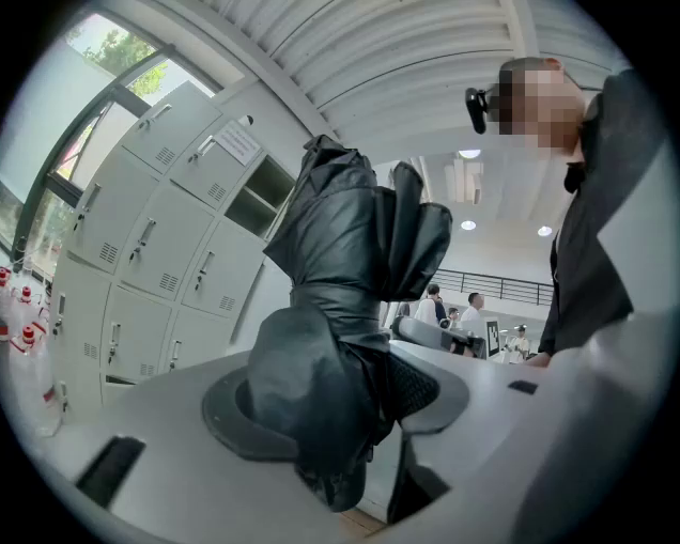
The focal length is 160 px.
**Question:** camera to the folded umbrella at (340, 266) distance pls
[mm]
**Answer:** 96 millimeters

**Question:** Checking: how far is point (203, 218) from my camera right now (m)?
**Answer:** 0.57 meters

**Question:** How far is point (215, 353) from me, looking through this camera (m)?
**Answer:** 0.68 meters

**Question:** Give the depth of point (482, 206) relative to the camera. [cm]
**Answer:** 366 centimeters

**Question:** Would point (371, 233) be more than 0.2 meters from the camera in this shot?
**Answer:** nope

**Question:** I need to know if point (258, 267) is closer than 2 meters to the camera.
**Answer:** yep

